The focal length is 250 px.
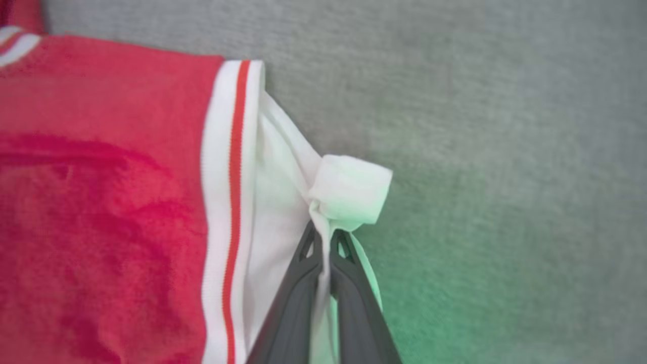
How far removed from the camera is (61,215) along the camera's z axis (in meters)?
0.101

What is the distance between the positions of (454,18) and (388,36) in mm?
30

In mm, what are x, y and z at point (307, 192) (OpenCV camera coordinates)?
(-6, 4, 93)

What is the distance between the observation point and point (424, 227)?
0.331ft

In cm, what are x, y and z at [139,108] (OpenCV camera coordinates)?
(-7.3, -2.9, 9.8)

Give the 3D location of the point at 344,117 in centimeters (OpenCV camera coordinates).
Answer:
(0.9, -2.6, 10.2)

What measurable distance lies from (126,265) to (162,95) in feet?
0.234

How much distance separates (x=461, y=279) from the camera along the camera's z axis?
100 mm

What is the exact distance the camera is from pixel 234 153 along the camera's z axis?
0.310 ft

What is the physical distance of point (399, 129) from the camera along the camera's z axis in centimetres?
10.2

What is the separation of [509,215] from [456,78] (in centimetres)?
6.1

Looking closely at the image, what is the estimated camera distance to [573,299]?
100 millimetres

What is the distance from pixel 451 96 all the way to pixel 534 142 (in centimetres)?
4.1

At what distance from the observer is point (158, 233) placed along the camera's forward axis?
10.1 cm

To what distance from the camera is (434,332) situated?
100 millimetres

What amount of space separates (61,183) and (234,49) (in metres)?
0.094

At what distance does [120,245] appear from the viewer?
0.102 m

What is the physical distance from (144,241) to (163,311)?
30mm
